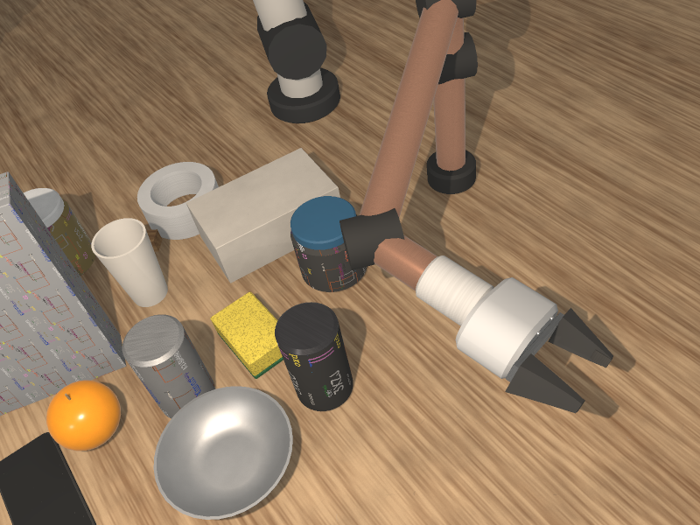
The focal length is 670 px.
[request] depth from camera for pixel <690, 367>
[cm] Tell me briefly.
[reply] From where the picture was taken, pixel <690, 367> is about 72.1 cm away.
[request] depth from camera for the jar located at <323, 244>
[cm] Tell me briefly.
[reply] From where the picture was taken, the jar located at <323, 244> is about 78.9 cm away.
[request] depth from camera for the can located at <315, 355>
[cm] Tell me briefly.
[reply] From where the picture was taken, the can located at <315, 355> is about 66.1 cm away.
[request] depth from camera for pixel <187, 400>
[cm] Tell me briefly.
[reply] From where the picture was taken, pixel <187, 400> is about 73.4 cm away.
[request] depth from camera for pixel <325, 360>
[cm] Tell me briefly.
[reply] From where the picture was taken, pixel <325, 360> is about 67.4 cm away.
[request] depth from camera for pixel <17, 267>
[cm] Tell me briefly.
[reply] From where the picture was taken, pixel <17, 267> is about 66.7 cm away.
